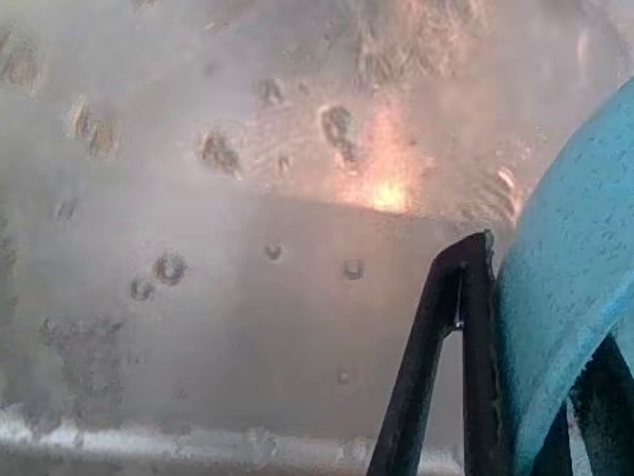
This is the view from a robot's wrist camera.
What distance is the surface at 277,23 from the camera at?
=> 32.4 centimeters
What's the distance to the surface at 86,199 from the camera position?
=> 33.9 centimeters
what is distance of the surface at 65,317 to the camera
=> 35.3 centimeters
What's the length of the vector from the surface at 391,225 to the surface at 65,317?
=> 14.1 centimeters
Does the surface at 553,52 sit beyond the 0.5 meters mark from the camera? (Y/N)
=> N
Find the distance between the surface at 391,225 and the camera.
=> 35.8 centimeters
